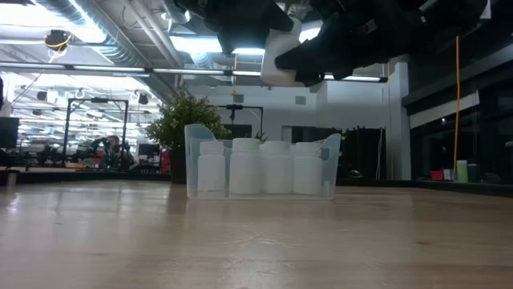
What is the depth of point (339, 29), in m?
0.269
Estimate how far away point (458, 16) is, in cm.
31.9
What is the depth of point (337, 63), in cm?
28.3
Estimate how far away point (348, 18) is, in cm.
29.7
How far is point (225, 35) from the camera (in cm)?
35.6
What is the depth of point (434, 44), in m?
0.333
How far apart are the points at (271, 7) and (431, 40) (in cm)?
21.4
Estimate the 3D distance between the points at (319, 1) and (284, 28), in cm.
8.5
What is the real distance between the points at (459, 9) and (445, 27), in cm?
2.3
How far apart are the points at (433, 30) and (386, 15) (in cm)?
16.4
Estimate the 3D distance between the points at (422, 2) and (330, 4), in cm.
12.4
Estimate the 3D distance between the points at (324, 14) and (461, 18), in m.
0.166
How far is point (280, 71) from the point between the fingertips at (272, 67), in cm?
2.3
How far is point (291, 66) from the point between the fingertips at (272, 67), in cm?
2.8
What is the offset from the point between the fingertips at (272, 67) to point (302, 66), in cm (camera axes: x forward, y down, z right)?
-2.0, 0.5, 3.2
